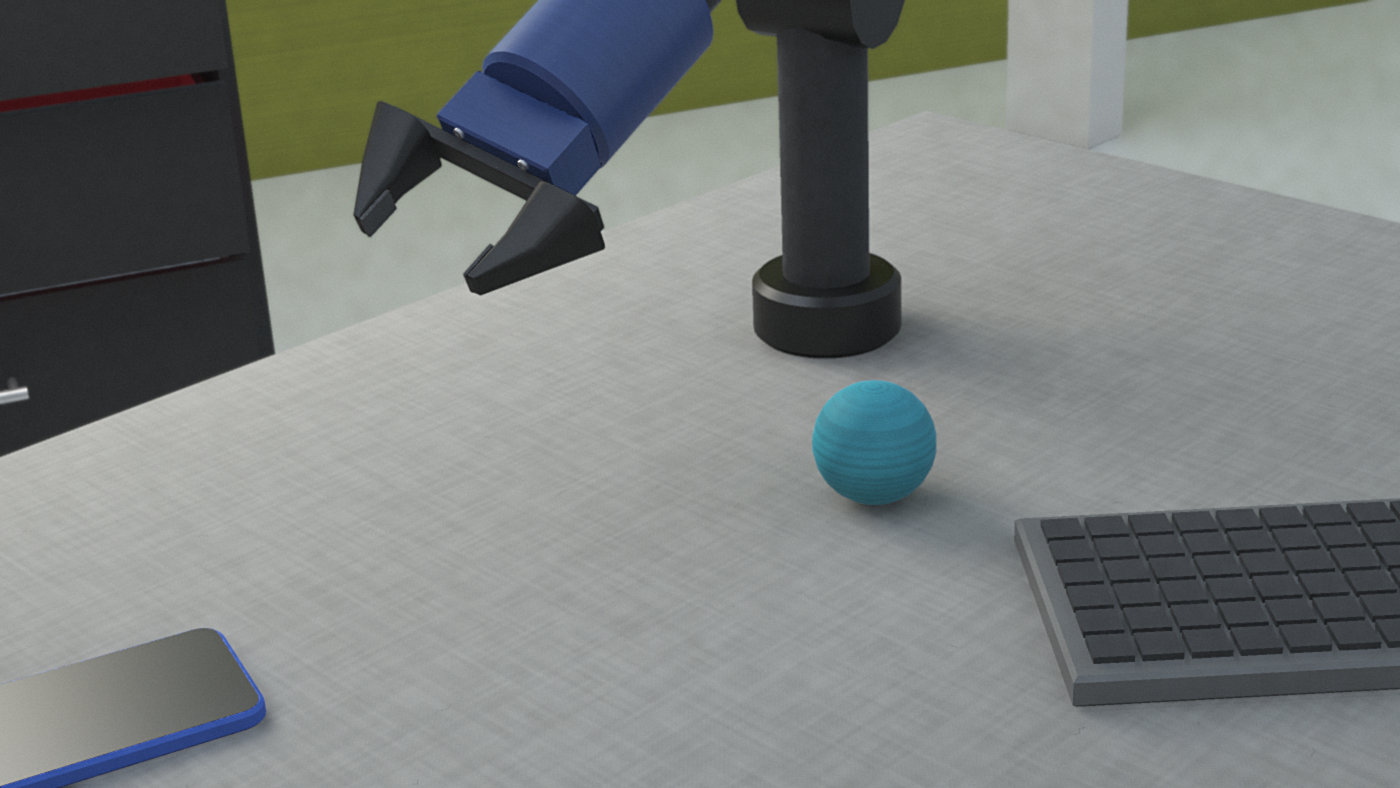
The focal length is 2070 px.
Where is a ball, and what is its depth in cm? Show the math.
Position in the image: (874, 442)
Endpoints: (812, 442), (936, 442)
Apparent size = 936 − 812 = 124 px
Physical size ≈ 5.5 cm
Distance from the camera = focal length × physical size ÷ apparent size = 2070 × 5.5 ÷ 124 = 91.8 cm
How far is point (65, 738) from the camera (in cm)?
78.9
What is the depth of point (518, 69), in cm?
82.6
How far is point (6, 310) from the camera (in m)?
1.761
